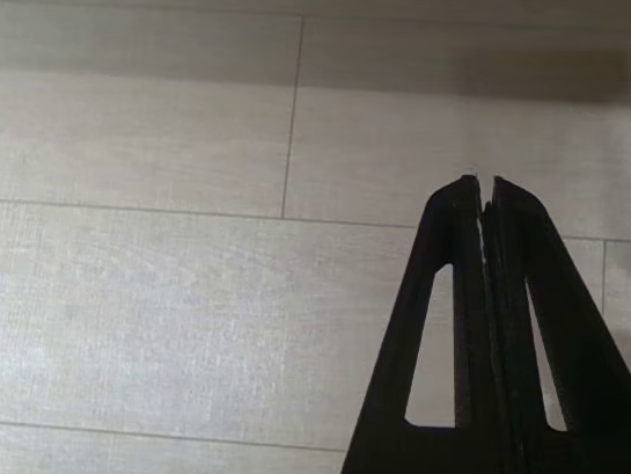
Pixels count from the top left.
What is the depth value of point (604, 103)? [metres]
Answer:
0.651
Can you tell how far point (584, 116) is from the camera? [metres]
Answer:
0.652
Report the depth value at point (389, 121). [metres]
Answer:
0.682
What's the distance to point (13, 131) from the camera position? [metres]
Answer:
0.741
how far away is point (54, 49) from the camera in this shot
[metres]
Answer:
0.748
